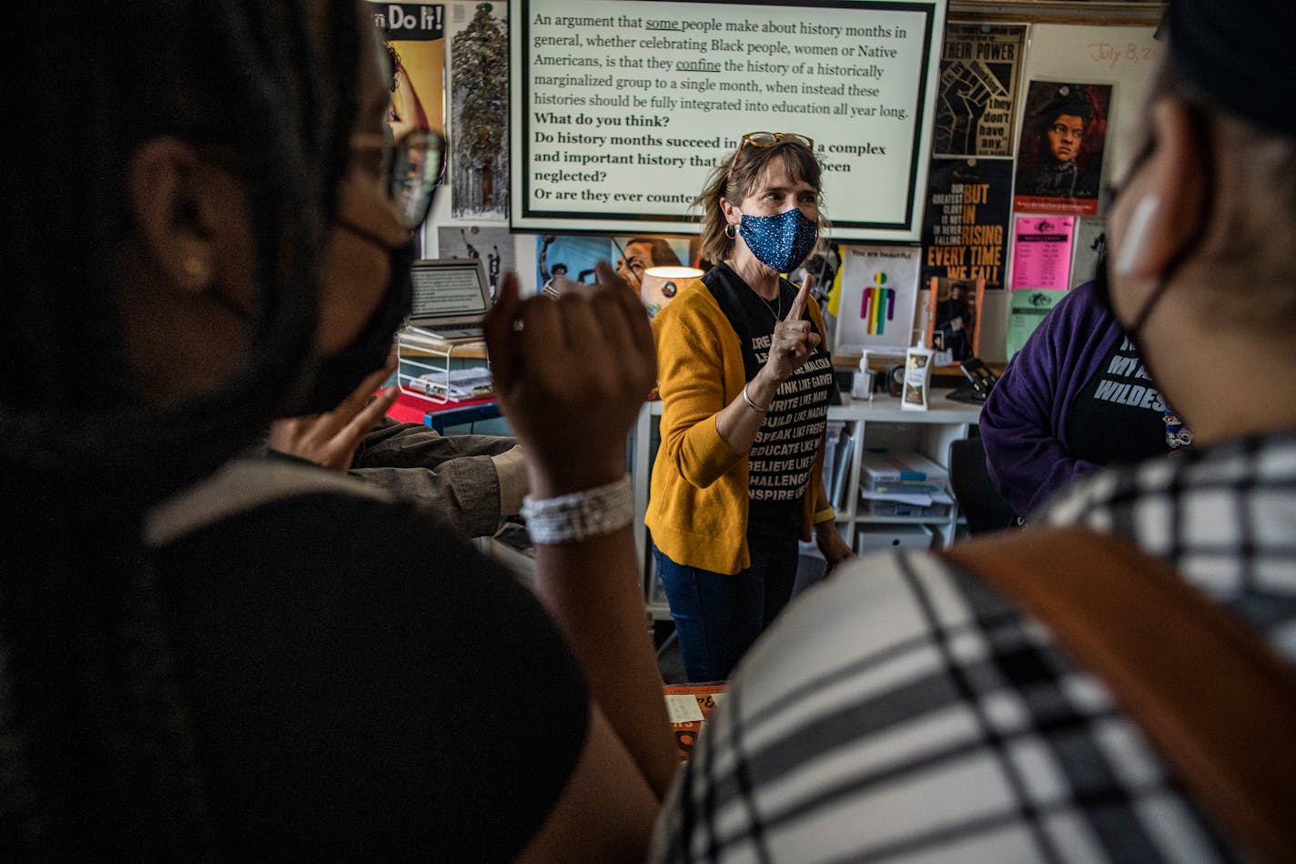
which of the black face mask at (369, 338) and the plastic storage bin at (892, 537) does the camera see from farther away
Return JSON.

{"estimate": "plastic storage bin"}

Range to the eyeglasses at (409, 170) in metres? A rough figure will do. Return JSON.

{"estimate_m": 0.66}

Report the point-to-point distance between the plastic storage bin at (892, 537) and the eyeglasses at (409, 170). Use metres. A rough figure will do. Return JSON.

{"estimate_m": 2.14}

